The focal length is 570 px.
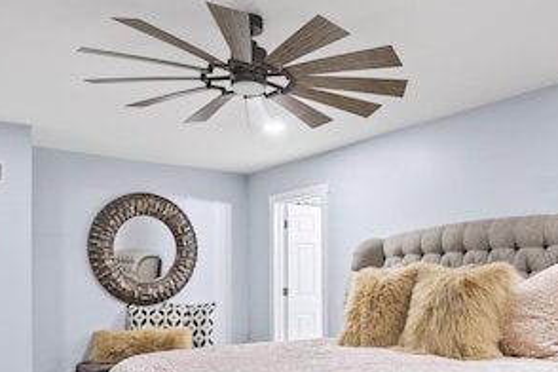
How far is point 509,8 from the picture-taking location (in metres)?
2.71

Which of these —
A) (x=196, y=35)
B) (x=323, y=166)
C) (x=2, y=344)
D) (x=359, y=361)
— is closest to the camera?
(x=359, y=361)

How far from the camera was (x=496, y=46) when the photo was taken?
313 cm

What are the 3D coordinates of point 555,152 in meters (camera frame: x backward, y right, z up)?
(-3.57, 1.80, 0.21)

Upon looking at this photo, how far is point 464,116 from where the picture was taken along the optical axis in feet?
13.9

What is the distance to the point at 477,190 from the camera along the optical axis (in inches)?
159

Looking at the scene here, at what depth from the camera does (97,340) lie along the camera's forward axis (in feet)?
18.0

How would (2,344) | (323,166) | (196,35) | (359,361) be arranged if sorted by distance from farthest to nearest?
(323,166), (2,344), (196,35), (359,361)

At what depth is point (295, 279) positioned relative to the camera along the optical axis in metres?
6.15

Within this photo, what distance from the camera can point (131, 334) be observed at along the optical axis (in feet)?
18.0

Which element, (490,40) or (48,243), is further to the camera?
(48,243)

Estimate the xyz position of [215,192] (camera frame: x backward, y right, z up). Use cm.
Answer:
(-664, -69, -10)

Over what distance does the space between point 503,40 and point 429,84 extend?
2.37 feet

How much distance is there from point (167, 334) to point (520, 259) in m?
3.49

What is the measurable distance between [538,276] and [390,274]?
863mm

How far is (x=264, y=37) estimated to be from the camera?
3110 mm

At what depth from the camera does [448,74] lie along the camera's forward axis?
3558mm

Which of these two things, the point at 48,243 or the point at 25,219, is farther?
the point at 48,243

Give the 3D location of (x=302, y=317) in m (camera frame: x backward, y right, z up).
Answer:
(-6.11, 0.27, -1.45)

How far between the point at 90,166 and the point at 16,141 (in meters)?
1.12

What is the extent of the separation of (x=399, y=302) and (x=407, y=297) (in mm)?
57

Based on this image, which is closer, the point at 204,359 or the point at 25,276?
the point at 204,359

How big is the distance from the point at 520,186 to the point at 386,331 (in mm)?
1438
